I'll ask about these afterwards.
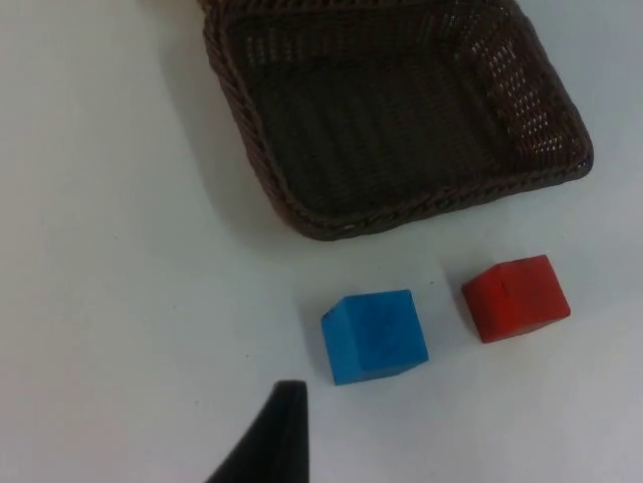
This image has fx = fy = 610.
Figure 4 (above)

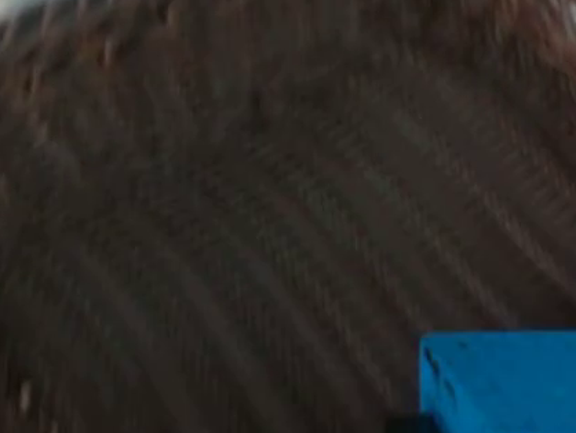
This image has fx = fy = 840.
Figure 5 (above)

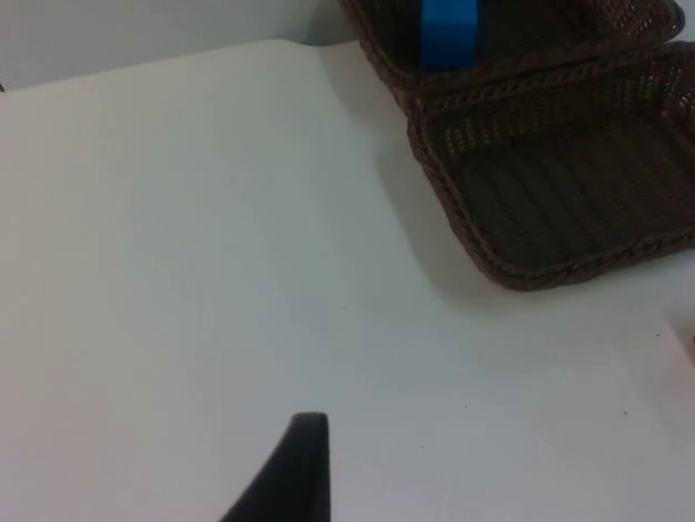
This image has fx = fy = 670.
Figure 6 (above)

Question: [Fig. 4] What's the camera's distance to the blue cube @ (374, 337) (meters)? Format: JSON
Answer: {"answer_m": 0.388}

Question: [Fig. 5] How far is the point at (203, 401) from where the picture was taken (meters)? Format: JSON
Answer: {"answer_m": 0.251}

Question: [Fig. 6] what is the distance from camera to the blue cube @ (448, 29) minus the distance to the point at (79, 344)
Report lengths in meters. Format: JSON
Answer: {"answer_m": 0.107}

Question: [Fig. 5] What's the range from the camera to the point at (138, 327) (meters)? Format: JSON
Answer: {"answer_m": 0.264}

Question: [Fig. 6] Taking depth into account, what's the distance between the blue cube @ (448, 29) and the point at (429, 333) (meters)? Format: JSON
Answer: {"answer_m": 0.282}

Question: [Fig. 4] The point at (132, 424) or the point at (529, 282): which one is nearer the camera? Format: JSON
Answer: {"answer": "point at (132, 424)"}

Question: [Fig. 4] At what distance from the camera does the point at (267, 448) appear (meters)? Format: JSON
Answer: {"answer_m": 0.088}

